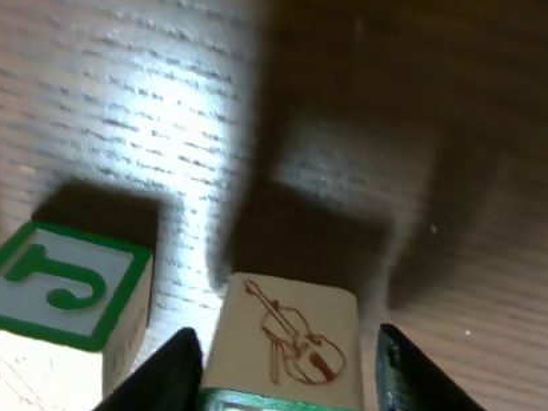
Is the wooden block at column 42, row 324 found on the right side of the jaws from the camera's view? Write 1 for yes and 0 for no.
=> 0
